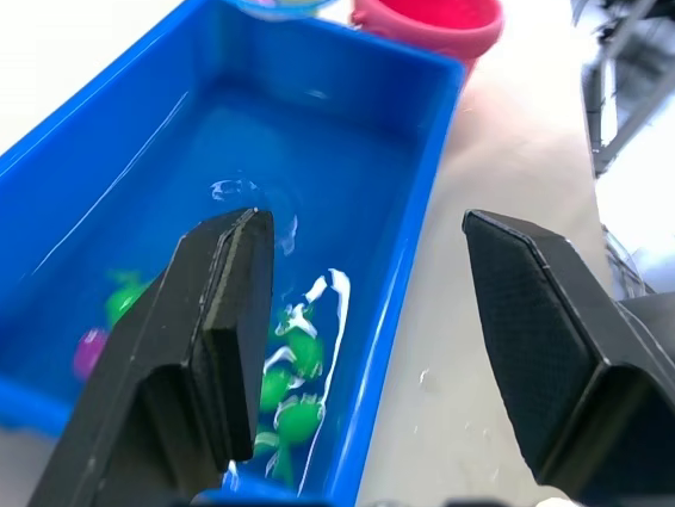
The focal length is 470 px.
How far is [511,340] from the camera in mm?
75

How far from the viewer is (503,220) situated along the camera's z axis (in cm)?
8.5

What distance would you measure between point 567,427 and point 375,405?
11.8cm

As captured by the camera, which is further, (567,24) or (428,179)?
(567,24)

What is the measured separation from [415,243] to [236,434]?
0.523 ft

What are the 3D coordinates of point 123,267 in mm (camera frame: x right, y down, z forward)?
(-114, 8, 250)

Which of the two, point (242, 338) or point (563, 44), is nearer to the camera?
point (242, 338)

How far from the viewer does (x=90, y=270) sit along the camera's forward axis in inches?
9.47

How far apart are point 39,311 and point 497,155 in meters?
0.34

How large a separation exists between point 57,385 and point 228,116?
21.2 centimetres

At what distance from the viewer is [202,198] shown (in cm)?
29.5

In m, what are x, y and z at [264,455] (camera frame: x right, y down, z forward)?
(-0.031, 0.086, 0.200)

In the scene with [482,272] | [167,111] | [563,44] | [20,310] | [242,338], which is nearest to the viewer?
[242,338]

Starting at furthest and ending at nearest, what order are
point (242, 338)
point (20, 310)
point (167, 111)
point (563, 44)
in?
point (563, 44) > point (167, 111) > point (20, 310) > point (242, 338)

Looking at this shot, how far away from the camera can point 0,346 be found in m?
0.21

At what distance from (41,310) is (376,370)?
0.534 ft

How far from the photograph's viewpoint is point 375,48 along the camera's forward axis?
31.5 cm

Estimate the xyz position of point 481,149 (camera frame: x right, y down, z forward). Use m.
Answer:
(0.122, -0.088, 0.394)

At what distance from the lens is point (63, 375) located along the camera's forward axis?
0.689 feet

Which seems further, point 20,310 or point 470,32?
point 470,32

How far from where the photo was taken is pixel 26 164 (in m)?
0.20

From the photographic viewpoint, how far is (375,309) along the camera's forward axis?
0.632 ft

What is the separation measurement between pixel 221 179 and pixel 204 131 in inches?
1.74
